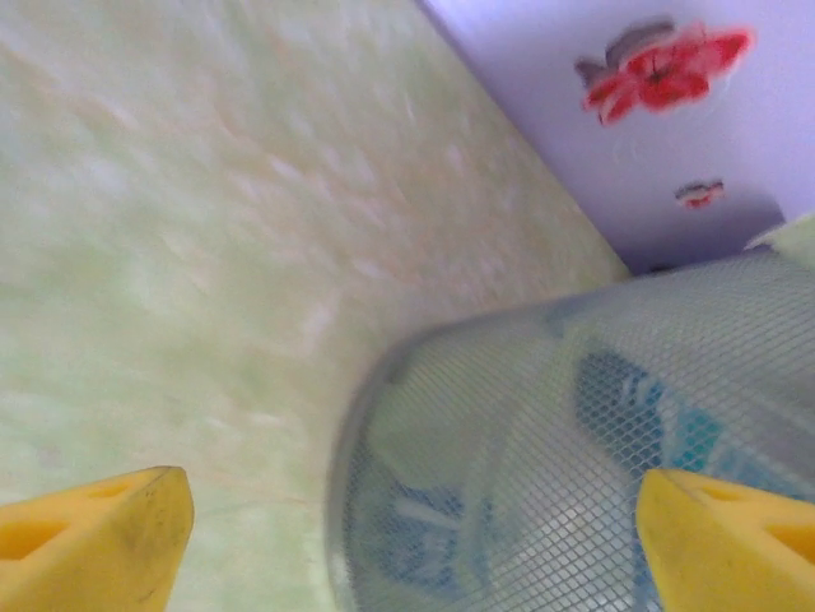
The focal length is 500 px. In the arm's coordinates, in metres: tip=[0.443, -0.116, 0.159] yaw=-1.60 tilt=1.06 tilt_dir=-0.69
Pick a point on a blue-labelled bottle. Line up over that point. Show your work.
Blue-labelled bottle: pixel (638, 407)
Where the gripper would land: (136, 442)
Gap right in the image ≈ 0.102 m
Gap up in the image ≈ 0.015 m
Image right, in the arm's axes = (cos(yaw), sin(yaw)) = (cos(-1.60), sin(-1.60)) = (-0.029, -1.000)
Image up, in the arm's axes = (-sin(yaw), cos(yaw)) = (1.000, -0.029)
Move = gap right × image right + gap up × image up = 0.102 × (-0.029, -1.000) + 0.015 × (1.000, -0.029) = (0.012, -0.102) m
Target = tip + move = (0.443, -0.116) + (0.012, -0.102) = (0.455, -0.218) m
Distance to move = √(0.012² + (-0.102)²) = 0.103 m
Lined up already (within 0.02 m)? 0.103 ≥ 0.02, so no
